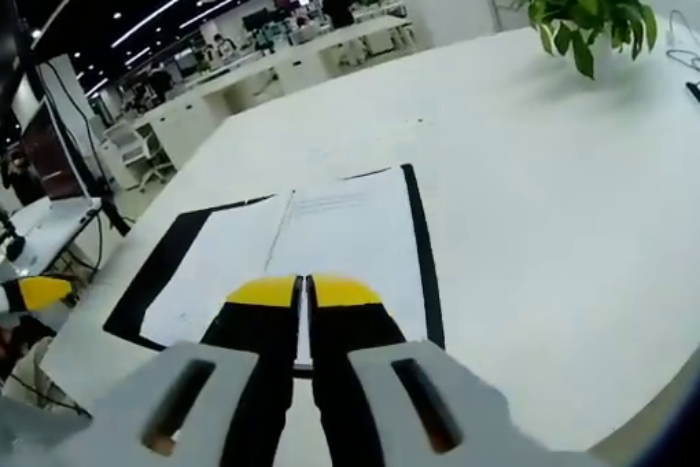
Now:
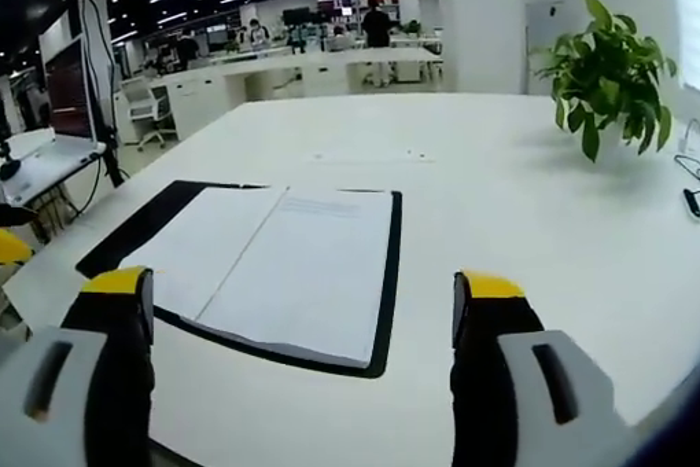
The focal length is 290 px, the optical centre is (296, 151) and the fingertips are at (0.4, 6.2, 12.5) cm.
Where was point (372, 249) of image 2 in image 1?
[398, 228]
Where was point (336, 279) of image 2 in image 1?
[370, 272]
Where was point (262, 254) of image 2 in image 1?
[287, 267]
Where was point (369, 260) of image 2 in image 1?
[399, 240]
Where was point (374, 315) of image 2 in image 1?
[419, 299]
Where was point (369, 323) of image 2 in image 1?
[417, 309]
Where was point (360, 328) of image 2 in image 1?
[409, 317]
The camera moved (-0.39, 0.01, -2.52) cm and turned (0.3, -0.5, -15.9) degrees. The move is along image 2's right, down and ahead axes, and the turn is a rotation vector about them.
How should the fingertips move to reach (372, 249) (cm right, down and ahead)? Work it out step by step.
In image 1: (398, 228)
Lens distortion: small
With the camera's turn undone = (398, 228) rotated by (-0.3, 0.5, 15.9) degrees = (376, 255)
Parallax in y = 255 - 249 = 6 px, too small to triangulate
Estimated depth ≈ 34.0 cm
Right of the camera ≈ 9.5 cm
Down from the camera ≈ 12.2 cm
Offset = (right, down, depth) - fingertips = (9.5, 12.2, 34.0) - (0.4, 6.2, 12.5) = (9.1, 6.0, 21.5) cm
If I closed now, would that point be between the fingertips? no
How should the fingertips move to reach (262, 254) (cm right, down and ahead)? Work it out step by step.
In image 1: (287, 267)
Lens distortion: small
With the camera's turn undone = (287, 267) rotated by (-0.3, 0.5, 15.9) degrees = (258, 262)
Parallax in y = 262 - 254 = 8 px, too small to triangulate
Estimated depth ≈ 36.2 cm
Right of the camera ≈ -4.5 cm
Down from the camera ≈ 13.5 cm
Offset = (right, down, depth) - fingertips = (-4.5, 13.5, 36.2) - (0.4, 6.2, 12.5) = (-4.9, 7.3, 23.7) cm
If I closed now, would that point be between the fingertips? no
